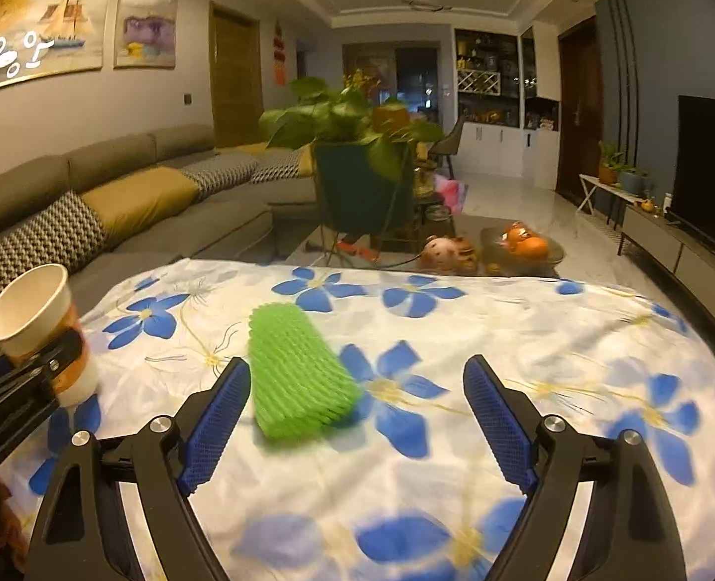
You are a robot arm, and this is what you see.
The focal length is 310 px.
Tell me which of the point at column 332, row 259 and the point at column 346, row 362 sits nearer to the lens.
The point at column 346, row 362 is closest.

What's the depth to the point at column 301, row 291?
Its depth is about 0.316 m.

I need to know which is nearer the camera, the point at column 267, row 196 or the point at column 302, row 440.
The nearer one is the point at column 302, row 440.

